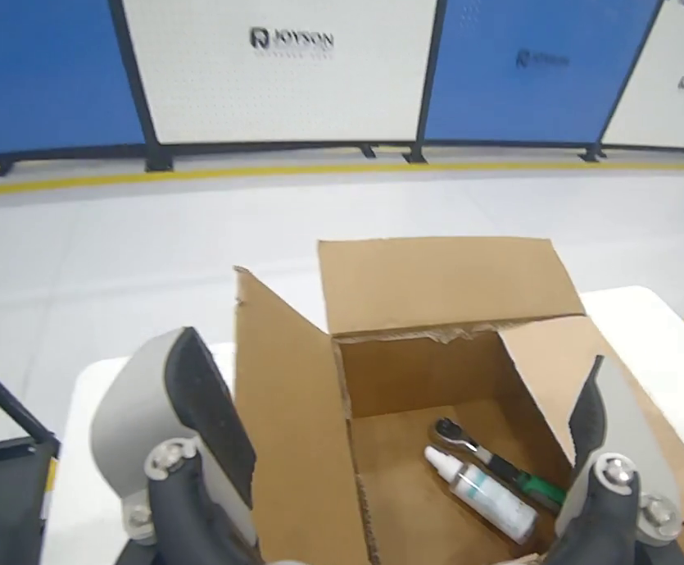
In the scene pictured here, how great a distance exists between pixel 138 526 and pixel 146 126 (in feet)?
8.142

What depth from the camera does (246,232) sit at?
6.383ft

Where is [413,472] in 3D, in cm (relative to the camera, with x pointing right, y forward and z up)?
(8.1, 42.4, -22.0)

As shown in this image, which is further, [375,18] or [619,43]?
[619,43]

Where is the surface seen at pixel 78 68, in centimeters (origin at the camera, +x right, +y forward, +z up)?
(-118.2, 198.8, 95.2)

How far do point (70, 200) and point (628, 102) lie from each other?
355.1 centimetres

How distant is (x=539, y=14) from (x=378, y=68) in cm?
98.1

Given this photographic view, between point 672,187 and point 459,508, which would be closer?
point 459,508

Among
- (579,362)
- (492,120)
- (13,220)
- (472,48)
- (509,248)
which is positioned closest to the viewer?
(579,362)

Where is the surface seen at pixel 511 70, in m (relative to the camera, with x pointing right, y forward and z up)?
(1.029, 2.431, 1.298)

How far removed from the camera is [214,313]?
1538mm

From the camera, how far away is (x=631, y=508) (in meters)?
0.061

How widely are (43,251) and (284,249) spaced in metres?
0.977

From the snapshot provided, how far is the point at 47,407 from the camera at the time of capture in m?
1.213

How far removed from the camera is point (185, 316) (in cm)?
151.8

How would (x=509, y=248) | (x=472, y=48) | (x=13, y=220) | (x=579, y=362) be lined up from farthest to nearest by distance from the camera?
(x=472, y=48), (x=13, y=220), (x=509, y=248), (x=579, y=362)

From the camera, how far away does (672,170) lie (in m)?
3.032

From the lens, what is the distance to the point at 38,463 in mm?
676

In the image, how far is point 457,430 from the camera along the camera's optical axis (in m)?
0.442

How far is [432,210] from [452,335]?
191.1 centimetres

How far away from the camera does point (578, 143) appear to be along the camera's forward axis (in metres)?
2.882

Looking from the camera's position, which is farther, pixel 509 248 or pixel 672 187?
pixel 672 187

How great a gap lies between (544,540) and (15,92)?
260.2cm
